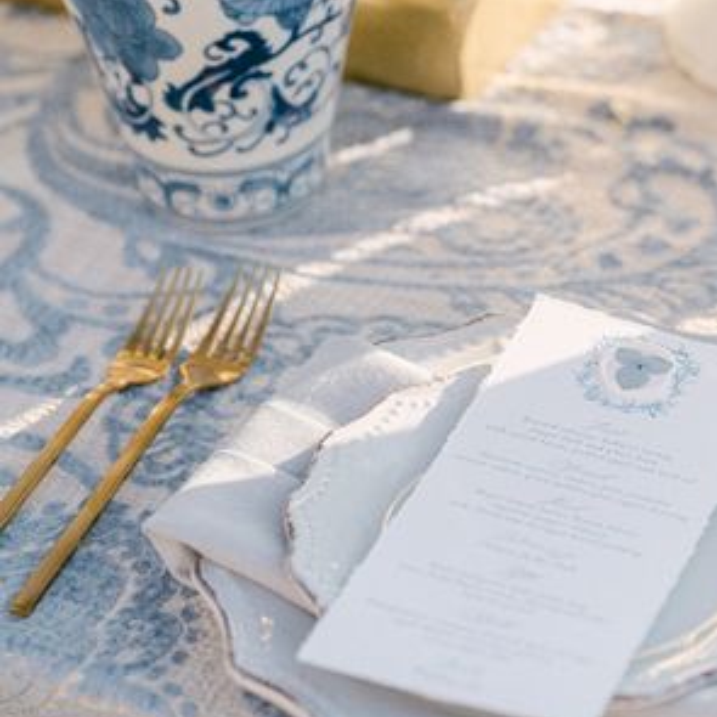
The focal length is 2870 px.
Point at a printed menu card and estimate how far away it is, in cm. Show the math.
Location: (550, 518)
Endpoints: (399, 689), (706, 343)
Apparent span = √((706 − 399)² + (689 − 343)²) = 463 px
Real span ≈ 17.3 cm
Depth = focal length × real span ÷ apparent span = 2870 × 17.3 ÷ 463 = 107.2 cm
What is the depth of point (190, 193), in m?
1.337
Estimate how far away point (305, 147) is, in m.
1.347
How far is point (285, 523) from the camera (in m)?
1.074
